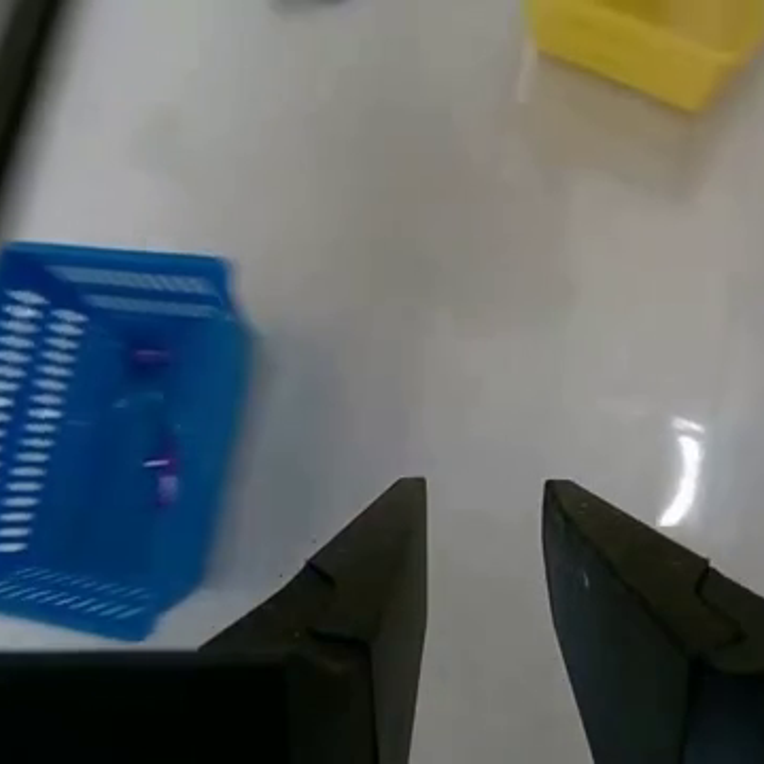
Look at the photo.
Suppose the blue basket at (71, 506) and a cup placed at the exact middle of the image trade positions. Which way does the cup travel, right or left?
left

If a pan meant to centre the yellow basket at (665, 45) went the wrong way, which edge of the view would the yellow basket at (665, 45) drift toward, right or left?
right

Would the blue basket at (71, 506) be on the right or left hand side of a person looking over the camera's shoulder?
left

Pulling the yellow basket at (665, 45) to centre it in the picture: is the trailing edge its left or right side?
right

